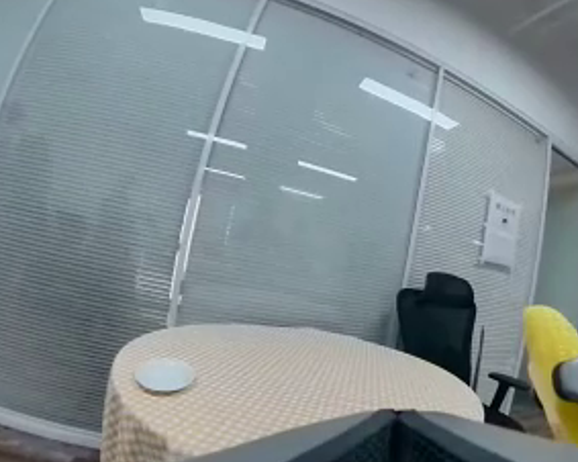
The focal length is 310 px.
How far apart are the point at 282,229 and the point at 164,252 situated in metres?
0.52

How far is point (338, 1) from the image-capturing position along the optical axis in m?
1.55

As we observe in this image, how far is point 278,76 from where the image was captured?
147.2cm

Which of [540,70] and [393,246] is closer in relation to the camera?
[393,246]

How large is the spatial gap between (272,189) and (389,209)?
0.59 meters

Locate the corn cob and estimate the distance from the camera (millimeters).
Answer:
[548,340], 136 millimeters

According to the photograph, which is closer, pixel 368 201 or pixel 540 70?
pixel 368 201

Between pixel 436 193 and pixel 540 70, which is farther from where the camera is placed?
pixel 540 70

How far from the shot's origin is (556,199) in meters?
1.94

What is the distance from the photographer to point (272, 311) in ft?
4.63

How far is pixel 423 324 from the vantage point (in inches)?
53.15

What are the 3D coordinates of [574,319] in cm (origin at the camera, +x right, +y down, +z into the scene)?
(242.2, 75.1, 183.8)

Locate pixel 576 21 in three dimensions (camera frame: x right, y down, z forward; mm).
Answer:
(2415, -2071, 1753)

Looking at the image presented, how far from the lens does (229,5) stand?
4.745 ft

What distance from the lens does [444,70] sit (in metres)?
1.62

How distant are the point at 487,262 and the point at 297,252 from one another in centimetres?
117.7

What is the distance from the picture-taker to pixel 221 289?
4.550 feet

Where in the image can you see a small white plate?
(164,379)

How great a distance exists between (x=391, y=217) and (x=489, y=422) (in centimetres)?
111.9
